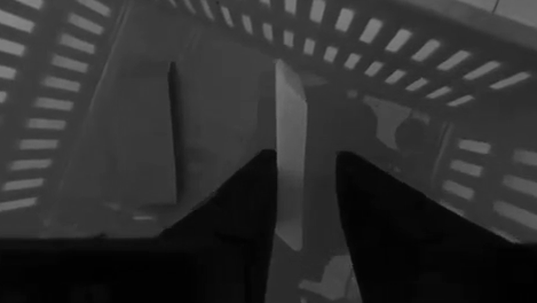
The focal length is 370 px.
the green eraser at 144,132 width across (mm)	21
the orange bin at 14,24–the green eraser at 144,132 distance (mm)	48
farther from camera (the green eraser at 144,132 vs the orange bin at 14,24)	green eraser
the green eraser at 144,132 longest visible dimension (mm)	49
